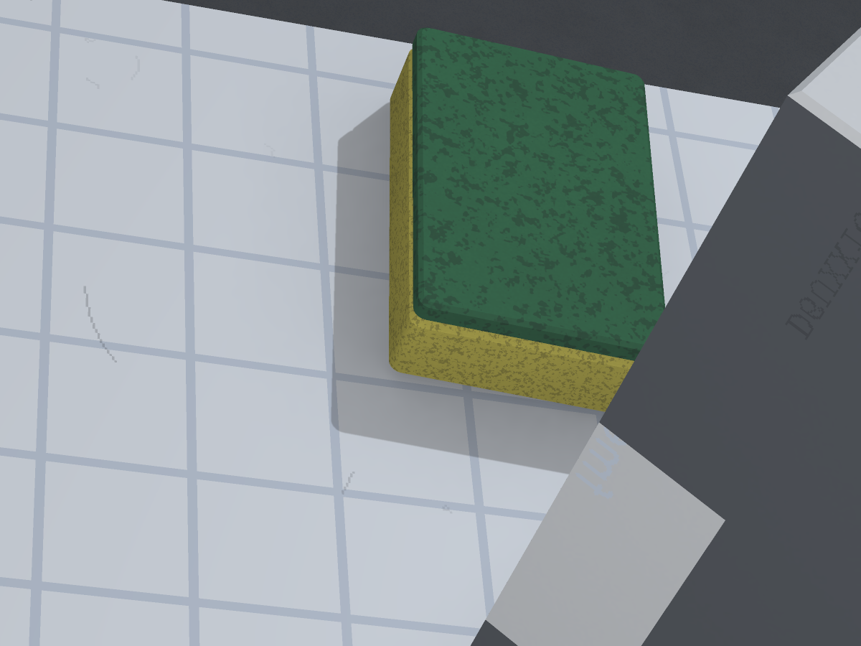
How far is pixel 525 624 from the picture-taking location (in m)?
0.295

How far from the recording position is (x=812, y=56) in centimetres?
171.8

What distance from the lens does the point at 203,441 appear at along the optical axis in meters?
0.534

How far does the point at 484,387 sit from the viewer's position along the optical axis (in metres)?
0.565

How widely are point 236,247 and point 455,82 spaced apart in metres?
0.069

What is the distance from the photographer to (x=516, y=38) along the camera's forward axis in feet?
5.363

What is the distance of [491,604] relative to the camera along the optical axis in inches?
20.84

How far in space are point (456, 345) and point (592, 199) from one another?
0.178 ft

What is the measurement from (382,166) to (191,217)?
0.182 ft

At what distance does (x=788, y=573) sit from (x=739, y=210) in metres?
0.045

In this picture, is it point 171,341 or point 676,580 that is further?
point 171,341

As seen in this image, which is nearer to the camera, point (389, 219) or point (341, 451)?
point (341, 451)

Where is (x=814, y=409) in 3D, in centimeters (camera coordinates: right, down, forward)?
(3.9, 0.9, 25.1)

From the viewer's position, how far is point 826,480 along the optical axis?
25.4 centimetres

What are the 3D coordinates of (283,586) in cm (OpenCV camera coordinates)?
(-3.1, 5.5, 51.6)

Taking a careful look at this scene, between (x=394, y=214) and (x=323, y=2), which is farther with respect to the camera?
(x=323, y=2)

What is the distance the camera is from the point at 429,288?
54.7 cm

